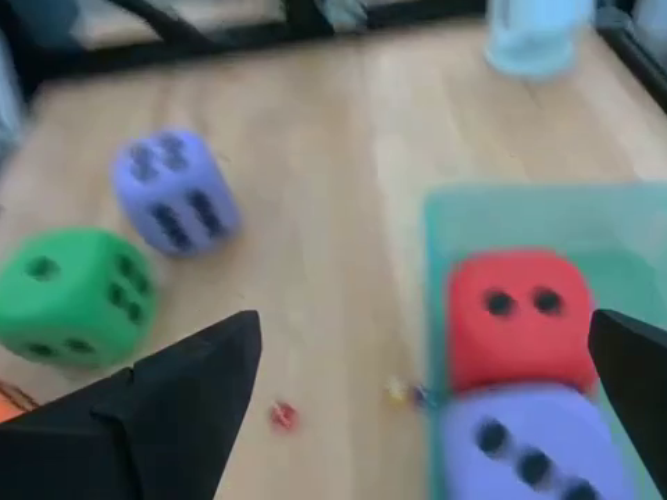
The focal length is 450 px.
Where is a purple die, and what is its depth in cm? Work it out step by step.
Pixel: (173, 192)
Endpoints: (147, 138), (201, 252)
Size in pixels = √((201 − 147)² + (252 − 138)²) = 126 px
Actual size ≈ 10.6 cm
Distance from the camera = focal length × actual size ÷ size in pixels = 450 × 10.6 ÷ 126 = 37.9 cm
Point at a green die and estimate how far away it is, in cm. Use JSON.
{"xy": [70, 293], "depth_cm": 29.2}
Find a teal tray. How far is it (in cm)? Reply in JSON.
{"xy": [630, 229], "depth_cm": 34.6}
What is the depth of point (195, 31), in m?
0.584
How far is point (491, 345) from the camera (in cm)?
23.7
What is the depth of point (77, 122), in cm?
54.9
